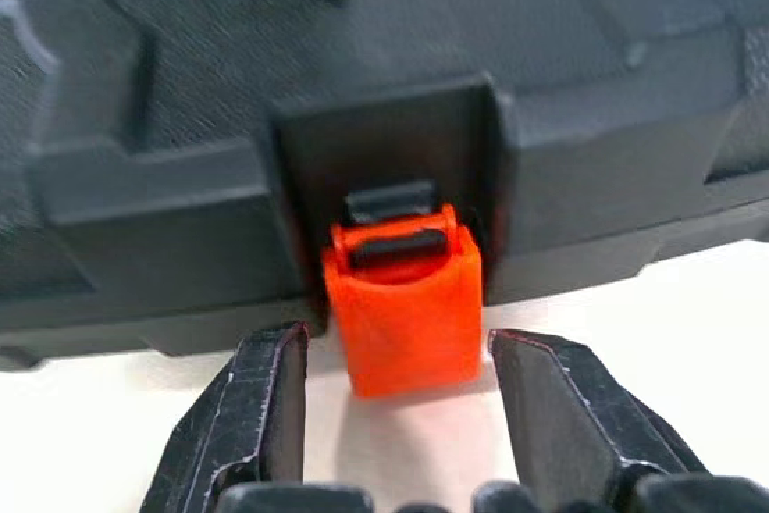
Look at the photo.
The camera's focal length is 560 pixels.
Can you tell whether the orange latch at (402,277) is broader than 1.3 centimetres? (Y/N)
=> Y
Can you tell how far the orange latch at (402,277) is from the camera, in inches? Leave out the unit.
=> 3.9
